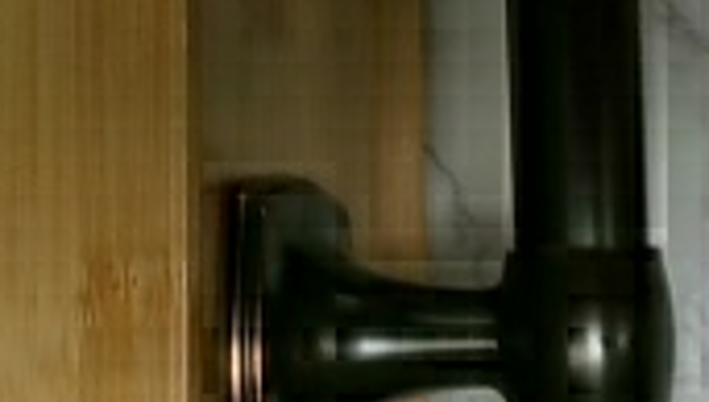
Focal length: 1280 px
Of the surface at x=308, y=221 and the surface at x=677, y=6, which sits deeper in the scene?
Answer:
The surface at x=677, y=6 is the more distant one.
Tell me: the surface at x=557, y=130 or the surface at x=673, y=205, which is nearer the camera?
Answer:
Going with the surface at x=557, y=130.
Give the depth of the surface at x=147, y=167 relative to the camera.
Answer:
About 168 millimetres from the camera.
Give an estimate of the distance between the surface at x=557, y=130 and the surface at x=284, y=292.
Answer:
Straight line: 47 millimetres.
